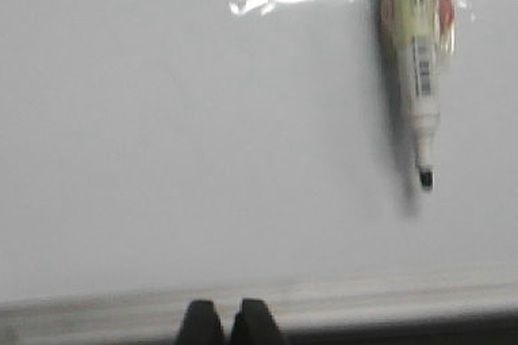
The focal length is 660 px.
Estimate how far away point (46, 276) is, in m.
0.27
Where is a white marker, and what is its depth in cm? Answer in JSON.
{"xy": [418, 6], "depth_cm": 26.8}
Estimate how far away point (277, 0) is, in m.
0.29
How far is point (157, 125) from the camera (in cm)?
28.3
